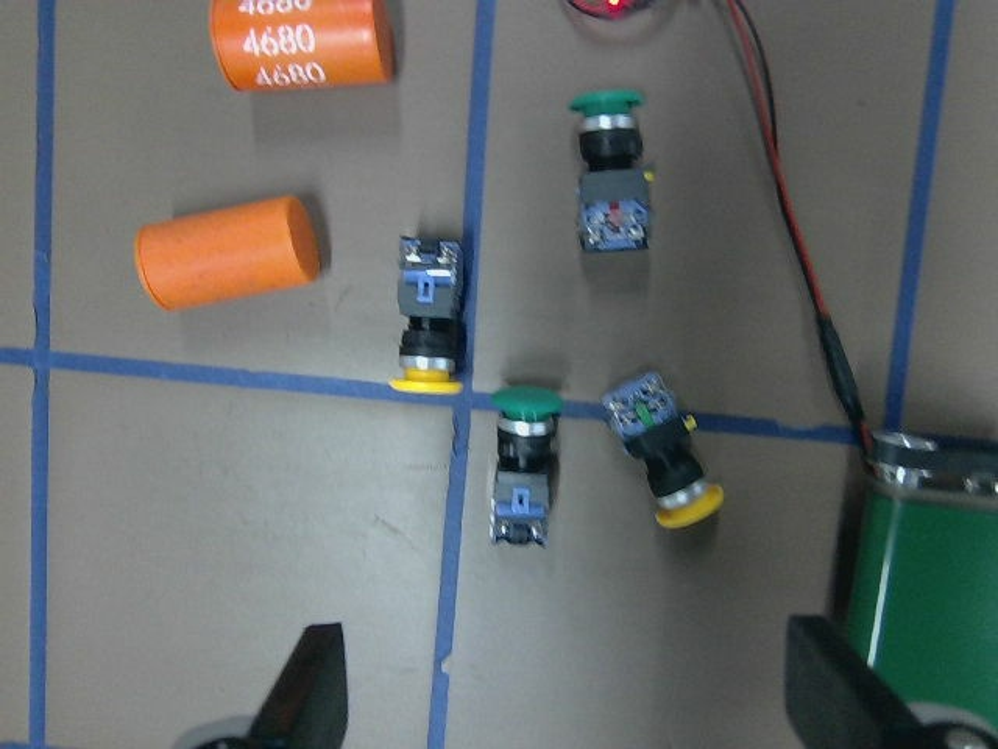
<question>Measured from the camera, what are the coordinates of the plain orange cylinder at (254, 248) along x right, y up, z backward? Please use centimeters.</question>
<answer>-12.3, 6.4, -36.0</answer>
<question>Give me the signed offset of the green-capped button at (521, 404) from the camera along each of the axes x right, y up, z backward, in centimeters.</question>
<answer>0.9, -1.4, -36.8</answer>
